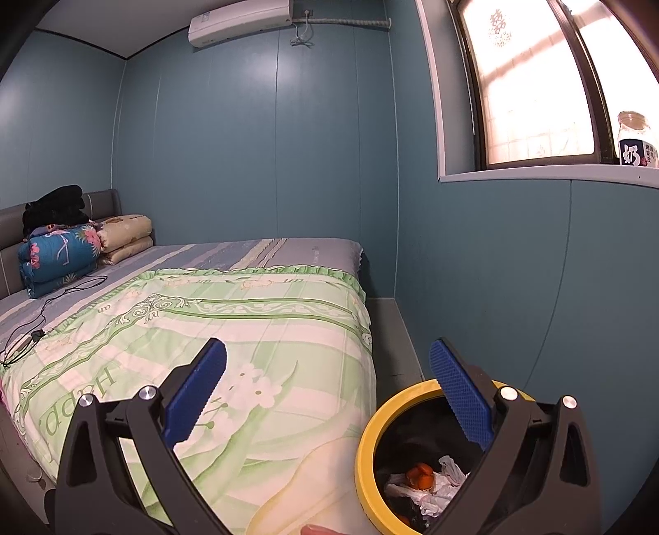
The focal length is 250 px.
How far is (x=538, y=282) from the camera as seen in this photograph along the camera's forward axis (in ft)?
1.157

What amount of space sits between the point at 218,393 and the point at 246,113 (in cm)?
187.9

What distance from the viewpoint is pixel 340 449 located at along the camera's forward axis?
25.7cm

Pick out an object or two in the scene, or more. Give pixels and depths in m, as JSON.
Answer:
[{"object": "bin", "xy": [367, 449], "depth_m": 0.224}]

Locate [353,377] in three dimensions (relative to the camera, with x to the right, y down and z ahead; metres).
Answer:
(0.041, 0.191, 0.406)

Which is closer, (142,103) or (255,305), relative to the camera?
(255,305)

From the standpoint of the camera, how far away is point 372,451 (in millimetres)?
220

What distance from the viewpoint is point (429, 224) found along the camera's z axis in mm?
1042

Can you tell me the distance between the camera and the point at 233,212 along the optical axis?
1.792 metres

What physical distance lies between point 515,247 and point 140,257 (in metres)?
2.095

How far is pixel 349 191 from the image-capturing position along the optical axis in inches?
66.55

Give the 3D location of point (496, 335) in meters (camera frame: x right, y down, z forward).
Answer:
(0.399, 0.163, 0.496)

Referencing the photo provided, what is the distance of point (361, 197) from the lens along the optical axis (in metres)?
1.696

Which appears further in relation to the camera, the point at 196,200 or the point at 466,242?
the point at 196,200

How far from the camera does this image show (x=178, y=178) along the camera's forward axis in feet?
5.687

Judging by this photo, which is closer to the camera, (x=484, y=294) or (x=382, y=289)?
(x=484, y=294)

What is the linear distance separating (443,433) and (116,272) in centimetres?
174.4

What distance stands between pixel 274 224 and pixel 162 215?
1.068 metres
